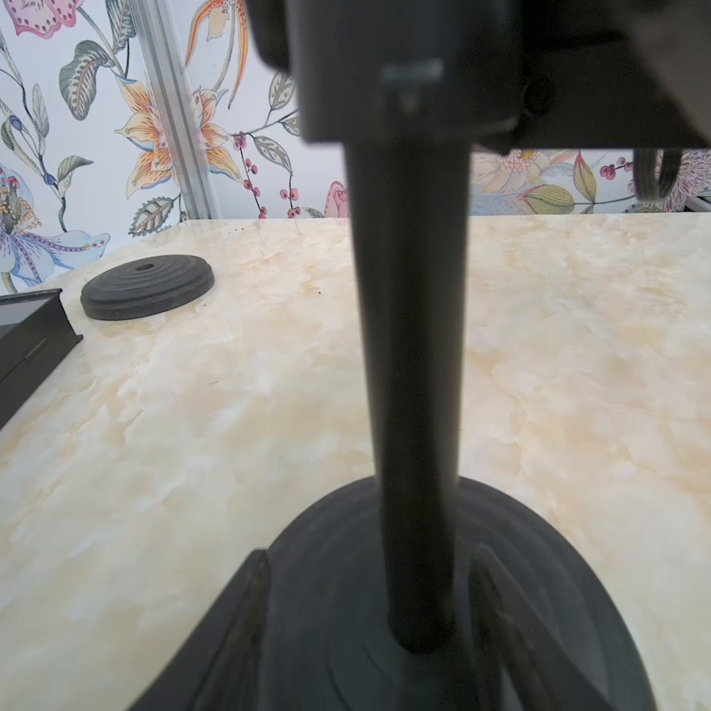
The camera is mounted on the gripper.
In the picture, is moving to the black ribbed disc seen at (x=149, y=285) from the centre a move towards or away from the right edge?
away from
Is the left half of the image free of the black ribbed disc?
no
